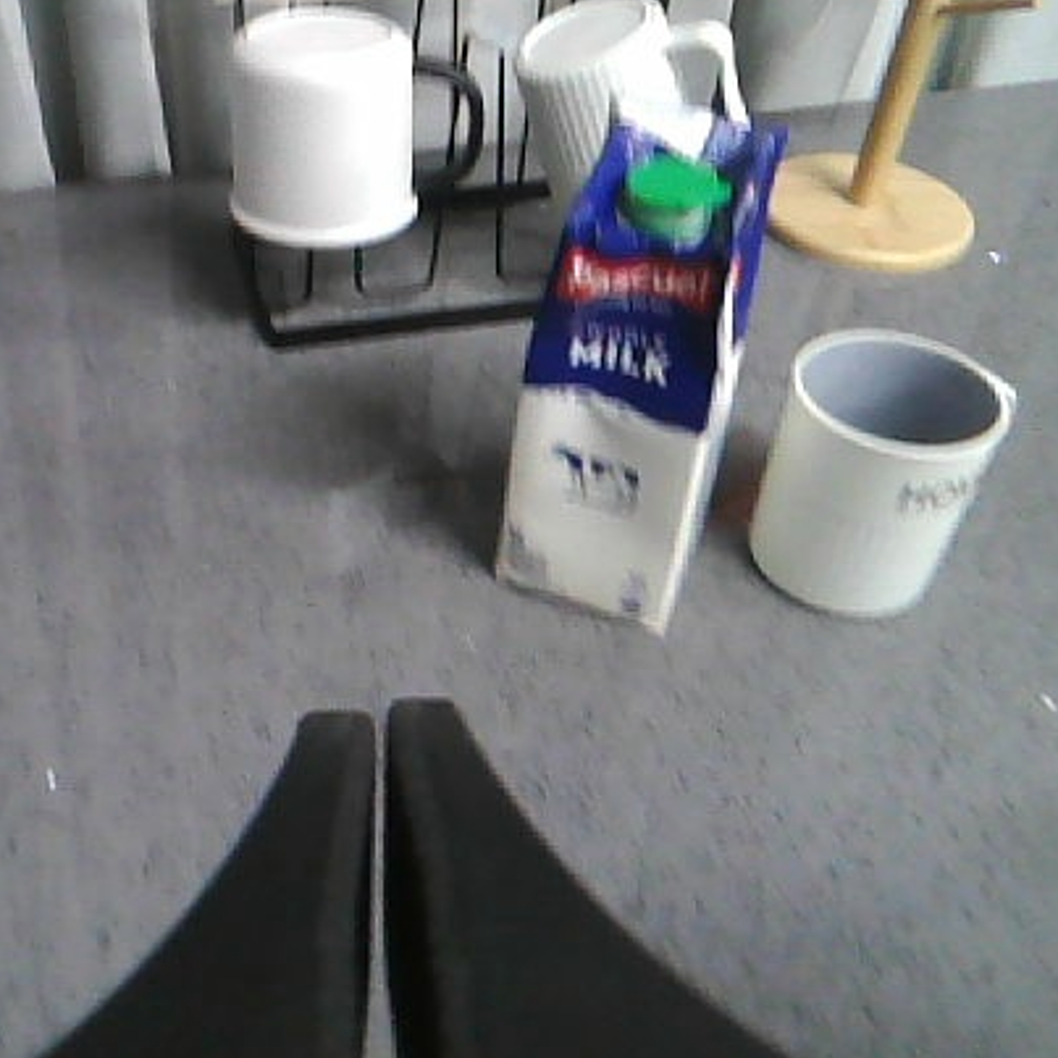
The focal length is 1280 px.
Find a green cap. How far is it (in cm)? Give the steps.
Location: (678, 192)
Edge pixels: (625, 186), (717, 207)
Apparent span = sqrt((717 - 625)**2 + (207 - 186)**2) = 94 px
Actual span ~ 3.1 cm
Depth = focal length * actual span / apparent span = 1280 * 3.1 / 94 = 42.2 cm
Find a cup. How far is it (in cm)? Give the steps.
Location: (904, 410)
Edge pixels: (801, 596), (929, 340)
Apparent span = sqrt((929 - 801)**2 + (596 - 340)**2) = 286 px
Actual span ~ 12.0 cm
Depth = focal length * actual span / apparent span = 1280 * 12.0 / 286 = 53.7 cm
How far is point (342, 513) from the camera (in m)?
0.591
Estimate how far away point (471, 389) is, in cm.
66.7
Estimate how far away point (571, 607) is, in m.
0.551
